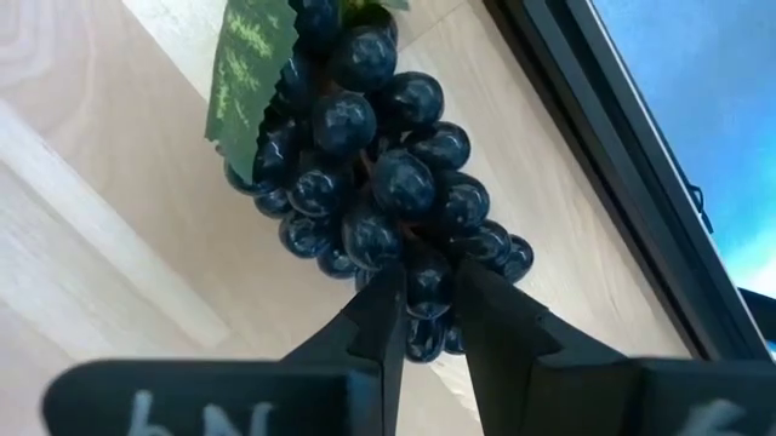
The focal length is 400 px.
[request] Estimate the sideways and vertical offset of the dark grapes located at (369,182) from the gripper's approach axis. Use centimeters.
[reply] Left: 1.5cm, then up: 2.6cm
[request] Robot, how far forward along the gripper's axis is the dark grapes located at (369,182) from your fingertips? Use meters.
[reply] Approximately 0.013m
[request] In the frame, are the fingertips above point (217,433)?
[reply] Yes
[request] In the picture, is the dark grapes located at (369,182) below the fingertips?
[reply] No
